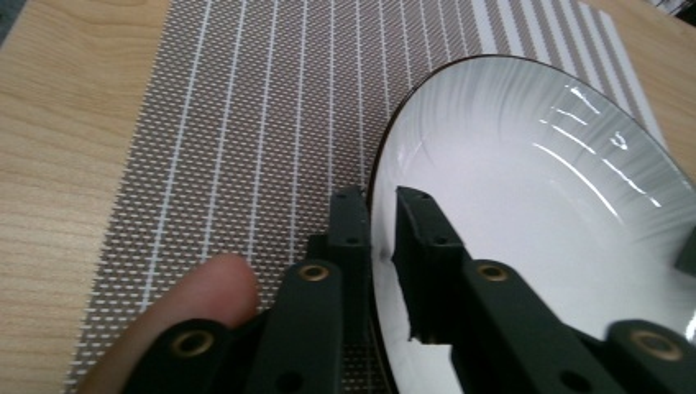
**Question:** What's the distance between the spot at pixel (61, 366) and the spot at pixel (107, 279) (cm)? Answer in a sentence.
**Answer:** The direct distance between the spot at pixel (61, 366) and the spot at pixel (107, 279) works out to 2.1cm.

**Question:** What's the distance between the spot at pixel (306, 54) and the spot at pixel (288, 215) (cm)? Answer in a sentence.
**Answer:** The direct distance between the spot at pixel (306, 54) and the spot at pixel (288, 215) works out to 7.1cm.

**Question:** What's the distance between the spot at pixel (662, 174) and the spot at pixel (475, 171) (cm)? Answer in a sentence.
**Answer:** The direct distance between the spot at pixel (662, 174) and the spot at pixel (475, 171) works out to 9.7cm.

